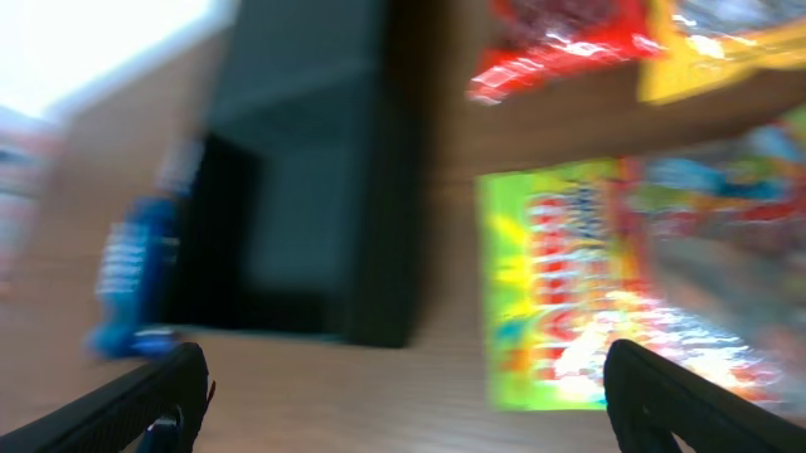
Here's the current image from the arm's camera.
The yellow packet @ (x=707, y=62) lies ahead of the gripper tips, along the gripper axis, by 16.5 cm.
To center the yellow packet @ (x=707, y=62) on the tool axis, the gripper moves 16.6 cm right and 6.0 cm up.
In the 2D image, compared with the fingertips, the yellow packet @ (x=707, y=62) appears higher.
